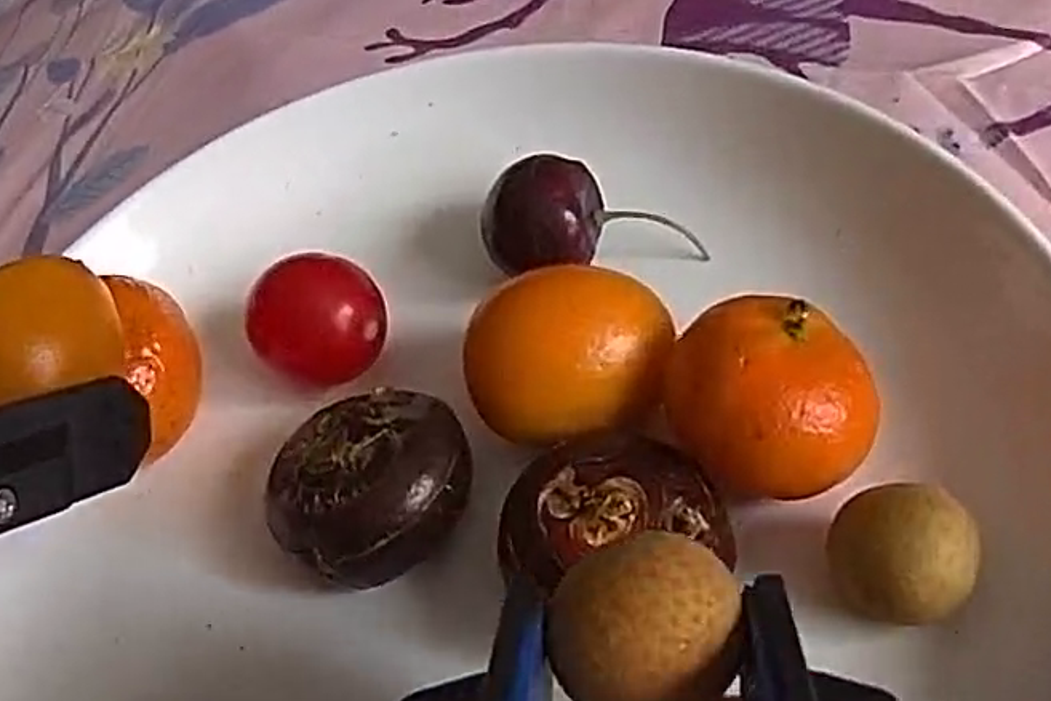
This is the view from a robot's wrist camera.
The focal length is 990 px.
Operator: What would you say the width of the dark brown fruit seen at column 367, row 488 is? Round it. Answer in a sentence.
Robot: Width-wise, the dark brown fruit seen at column 367, row 488 comes in at 4 cm.
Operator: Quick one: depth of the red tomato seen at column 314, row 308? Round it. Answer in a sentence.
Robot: From the lens, the red tomato seen at column 314, row 308 is about 20 cm away.
